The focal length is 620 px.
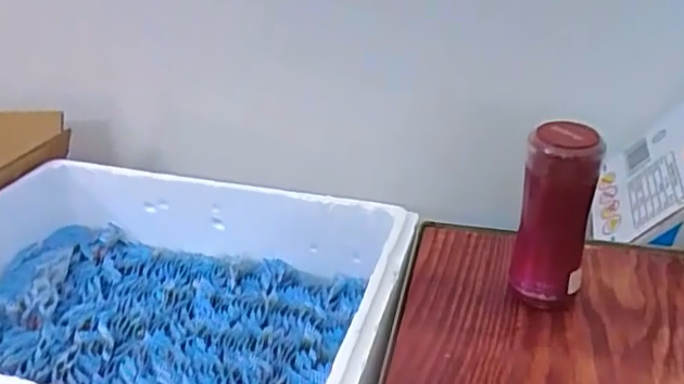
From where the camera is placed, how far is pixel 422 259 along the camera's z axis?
71.3 cm

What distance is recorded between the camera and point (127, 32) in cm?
92.2

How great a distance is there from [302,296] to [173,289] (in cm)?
17.5

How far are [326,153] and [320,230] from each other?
30.5 cm

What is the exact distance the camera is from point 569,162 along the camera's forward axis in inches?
21.11

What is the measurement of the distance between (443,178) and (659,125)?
15.52 inches

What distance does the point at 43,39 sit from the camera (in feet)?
3.384

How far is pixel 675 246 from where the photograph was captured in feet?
2.373

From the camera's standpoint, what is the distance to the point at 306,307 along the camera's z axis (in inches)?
31.38

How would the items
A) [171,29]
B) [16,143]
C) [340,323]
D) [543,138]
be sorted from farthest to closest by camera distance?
[16,143] → [171,29] → [340,323] → [543,138]

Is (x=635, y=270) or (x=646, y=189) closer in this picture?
(x=635, y=270)

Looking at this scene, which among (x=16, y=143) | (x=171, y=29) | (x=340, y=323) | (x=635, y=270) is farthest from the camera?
(x=16, y=143)

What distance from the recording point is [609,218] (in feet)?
2.691

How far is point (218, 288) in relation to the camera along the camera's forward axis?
0.834m

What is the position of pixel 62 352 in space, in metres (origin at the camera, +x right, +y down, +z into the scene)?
(-0.333, 0.190, 0.736)

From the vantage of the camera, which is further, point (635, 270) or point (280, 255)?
point (280, 255)

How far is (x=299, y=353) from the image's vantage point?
71.7 centimetres

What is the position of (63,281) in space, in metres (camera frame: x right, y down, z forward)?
(-0.381, 0.122, 0.846)

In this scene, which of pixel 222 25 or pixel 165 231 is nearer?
pixel 222 25

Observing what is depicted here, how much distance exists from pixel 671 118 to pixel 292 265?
55.4 cm

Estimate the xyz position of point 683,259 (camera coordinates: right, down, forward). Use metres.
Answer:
(0.385, 0.077, 0.698)

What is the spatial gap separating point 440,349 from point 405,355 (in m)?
0.034

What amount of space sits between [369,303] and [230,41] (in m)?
0.361
